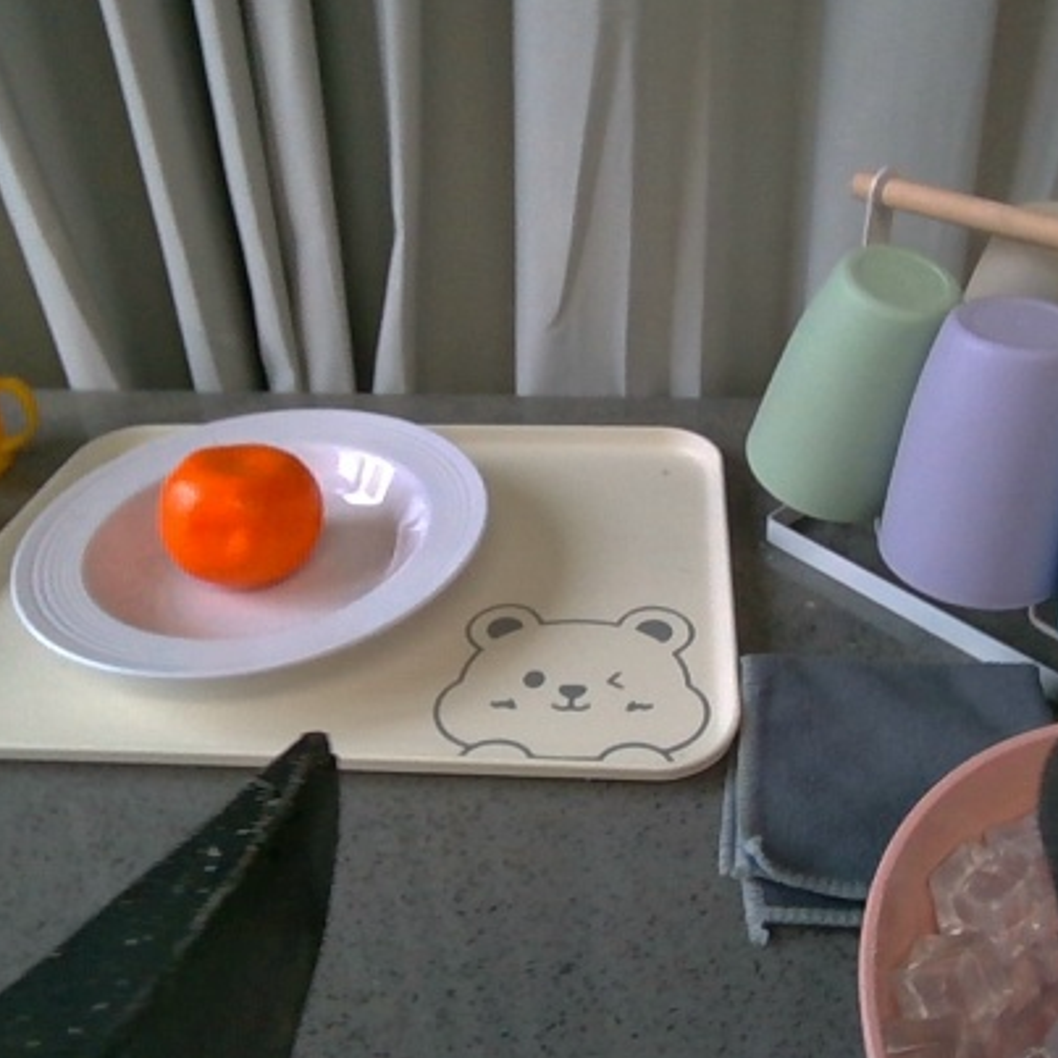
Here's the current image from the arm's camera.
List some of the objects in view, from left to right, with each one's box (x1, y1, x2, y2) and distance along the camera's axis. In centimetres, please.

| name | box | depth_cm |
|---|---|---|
| white plate | [11, 410, 486, 680] | 48.3 |
| orange persimmon | [158, 444, 326, 591] | 47.4 |
| green cup | [746, 244, 961, 522] | 44.3 |

